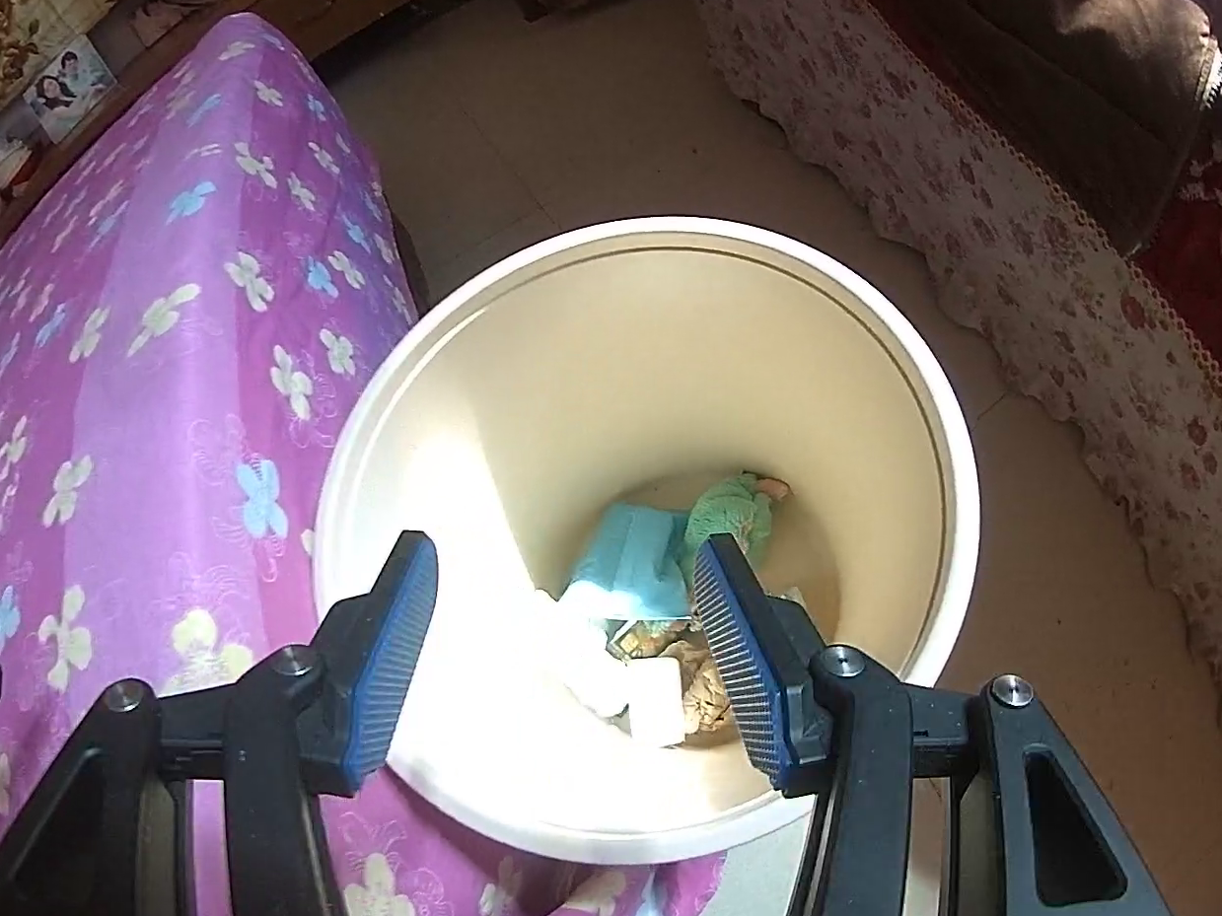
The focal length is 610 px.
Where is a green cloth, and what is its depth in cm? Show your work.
Position in the image: (734, 508)
Opposite edges: (681, 544), (771, 510)
Apparent size = sqrt((771 - 681)^2 + (544 - 510)^2) = 96 px
Physical size ≈ 6.6 cm
Distance from the camera = focal length * physical size / apparent size = 610 * 6.6 / 96 = 41.9 cm
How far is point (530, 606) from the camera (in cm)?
38.0
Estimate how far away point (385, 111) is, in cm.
118.5
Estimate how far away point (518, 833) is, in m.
0.156
